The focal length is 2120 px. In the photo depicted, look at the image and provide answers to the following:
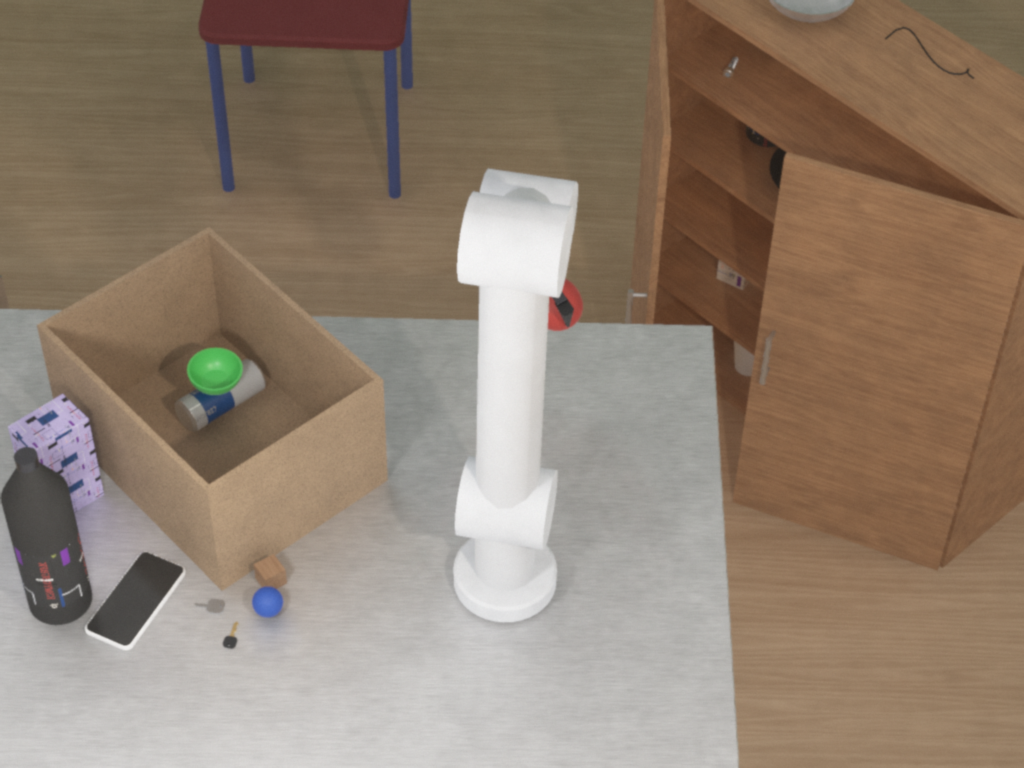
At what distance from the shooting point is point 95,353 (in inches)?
121.62

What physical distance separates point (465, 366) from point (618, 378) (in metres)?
0.234

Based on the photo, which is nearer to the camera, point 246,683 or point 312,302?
point 246,683

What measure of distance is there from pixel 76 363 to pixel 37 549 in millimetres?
290

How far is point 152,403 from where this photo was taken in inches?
124.90

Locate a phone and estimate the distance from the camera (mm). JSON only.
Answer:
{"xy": [135, 600], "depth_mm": 2927}

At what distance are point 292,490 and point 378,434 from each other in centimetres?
15.4

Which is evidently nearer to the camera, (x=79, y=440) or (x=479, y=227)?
(x=479, y=227)

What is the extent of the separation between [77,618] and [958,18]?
3.180m

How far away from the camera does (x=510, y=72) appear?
512.7cm

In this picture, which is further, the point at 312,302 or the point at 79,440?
the point at 312,302

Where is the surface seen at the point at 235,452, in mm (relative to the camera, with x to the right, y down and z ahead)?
(-406, 101, 3112)

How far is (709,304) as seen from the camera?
171.21 inches

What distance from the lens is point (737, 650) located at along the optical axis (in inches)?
158.27

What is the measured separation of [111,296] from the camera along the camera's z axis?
9.974 feet

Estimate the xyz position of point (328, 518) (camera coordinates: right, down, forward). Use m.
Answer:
(-0.263, 0.192, 3.033)

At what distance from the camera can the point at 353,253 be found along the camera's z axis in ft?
15.448

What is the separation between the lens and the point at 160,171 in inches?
191.94

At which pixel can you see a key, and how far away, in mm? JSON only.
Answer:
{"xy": [213, 606], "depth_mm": 2928}
